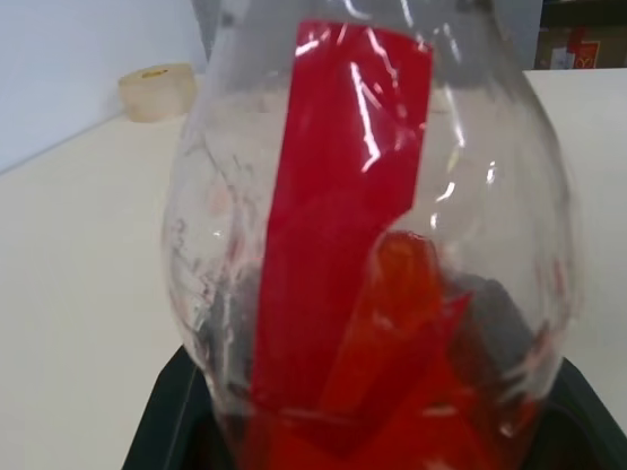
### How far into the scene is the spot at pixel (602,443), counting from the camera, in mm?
Approximately 63 millimetres.

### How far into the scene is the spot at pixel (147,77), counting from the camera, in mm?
Approximately 608 millimetres.

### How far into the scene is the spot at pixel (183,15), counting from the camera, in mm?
Approximately 775 millimetres.

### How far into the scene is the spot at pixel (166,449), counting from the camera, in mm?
Approximately 62 millimetres.

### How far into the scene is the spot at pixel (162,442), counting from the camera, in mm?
Approximately 62 millimetres.

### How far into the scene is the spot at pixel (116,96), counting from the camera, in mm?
Approximately 670 millimetres.

